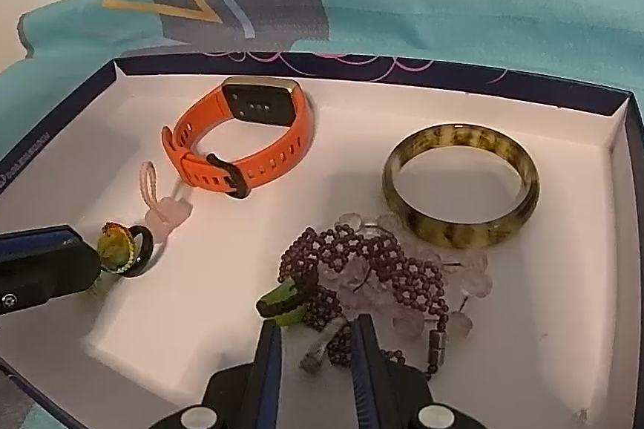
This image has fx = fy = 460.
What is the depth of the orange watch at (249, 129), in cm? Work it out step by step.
Real size ≈ 6.6 cm
Endpoints: (179, 173), (304, 96)
Size in pixels = √((304 − 179)² + (173 − 96)²) = 147 px
Depth = focal length × real size / size in pixels = 460 × 6.6 / 147 = 20.7 cm
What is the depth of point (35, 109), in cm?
32.5
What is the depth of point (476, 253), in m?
0.147
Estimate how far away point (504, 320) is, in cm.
13.4
